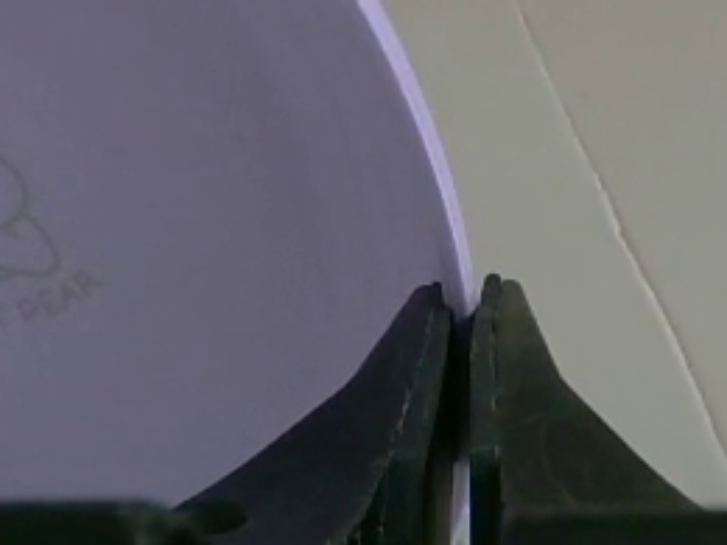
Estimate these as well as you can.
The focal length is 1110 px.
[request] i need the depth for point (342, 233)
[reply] Its depth is about 17 centimeters.
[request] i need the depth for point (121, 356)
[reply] Its depth is about 20 centimeters.
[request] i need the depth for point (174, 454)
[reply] Its depth is about 21 centimeters.
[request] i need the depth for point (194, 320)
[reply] Its depth is about 19 centimeters.
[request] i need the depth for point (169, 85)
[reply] Its depth is about 18 centimeters.
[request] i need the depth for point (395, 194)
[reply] Its depth is about 16 centimeters.
